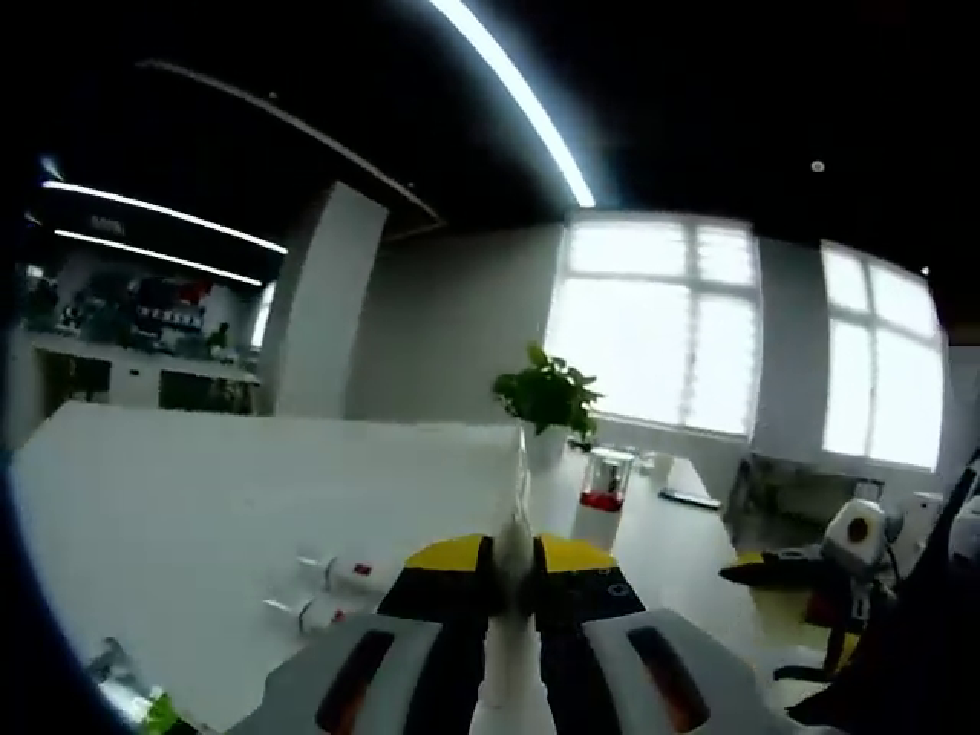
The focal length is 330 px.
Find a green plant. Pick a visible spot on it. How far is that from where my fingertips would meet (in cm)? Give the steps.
Where the fingertips would meet: pixel (498, 510), depth ≈ 12.4 cm
Green plant: pixel (548, 394), depth ≈ 100.4 cm
Ahead = object depth − fingertip depth = 100.4 − 12.4 = 88.0 cm
Right of the fingertips ≈ 14.0 cm
Down from the fingertips ≈ -2.3 cm
Distance = √(ahead² + right² + down²) = √(88.0² + 14.0² + (-2.3)²) = 89.1 cm
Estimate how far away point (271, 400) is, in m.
2.30
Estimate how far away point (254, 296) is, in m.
4.32
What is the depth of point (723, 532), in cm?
49.6
